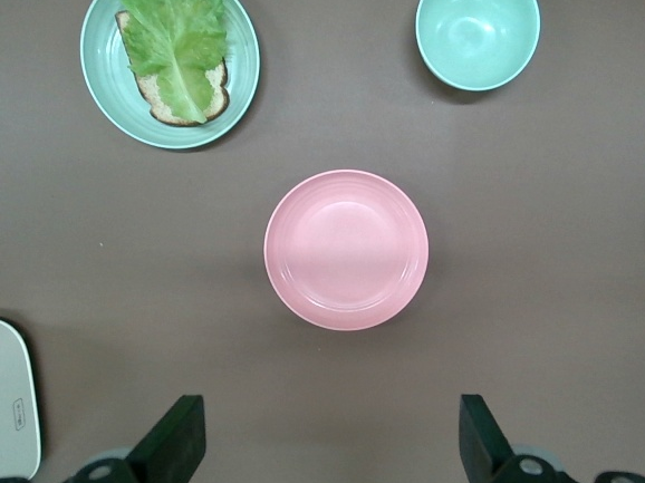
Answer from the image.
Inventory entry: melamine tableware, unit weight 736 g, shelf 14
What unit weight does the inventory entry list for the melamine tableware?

The listed unit weight is 736 g.

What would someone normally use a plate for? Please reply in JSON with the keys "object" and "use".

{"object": "plate", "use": "holding and serving food"}

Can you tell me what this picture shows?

A view from above of a grey-brown surface with a pink plate, a teal plate holding bread and lettuce, a teal bowl, part of a pale rounded object, and two dark gripper fingers at the bottom edge.

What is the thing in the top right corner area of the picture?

It is an empty turquoise bowl.

From the hand camera, give the pink plate at x=345, y=248's vertical offset from the gripper centerline. Give it in m. Answer in a sentence.

Go 0.020 metres up.

